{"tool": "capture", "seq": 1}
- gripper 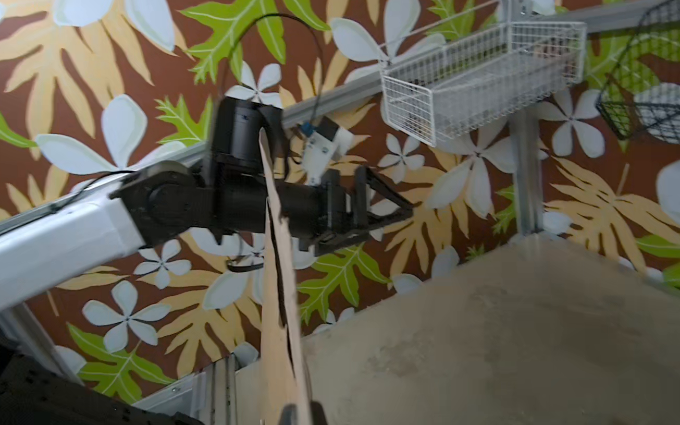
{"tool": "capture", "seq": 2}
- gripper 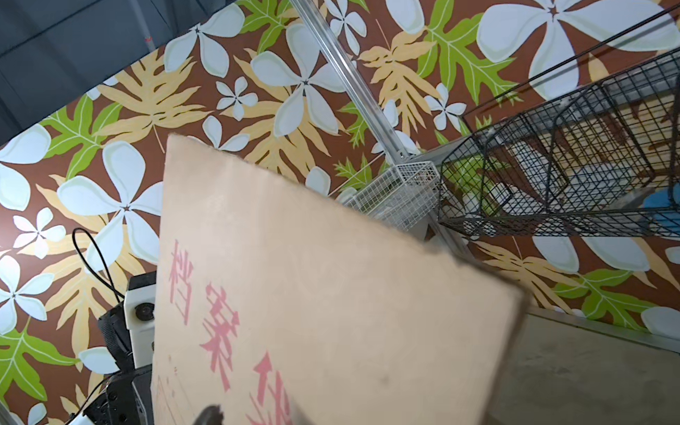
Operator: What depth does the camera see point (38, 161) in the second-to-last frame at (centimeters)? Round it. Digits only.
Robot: 50
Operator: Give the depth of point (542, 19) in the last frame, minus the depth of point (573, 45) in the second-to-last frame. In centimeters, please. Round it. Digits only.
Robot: -11
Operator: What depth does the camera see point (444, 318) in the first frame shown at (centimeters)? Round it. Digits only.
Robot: 67
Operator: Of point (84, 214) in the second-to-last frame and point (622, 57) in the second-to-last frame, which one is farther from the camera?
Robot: point (622, 57) in the second-to-last frame
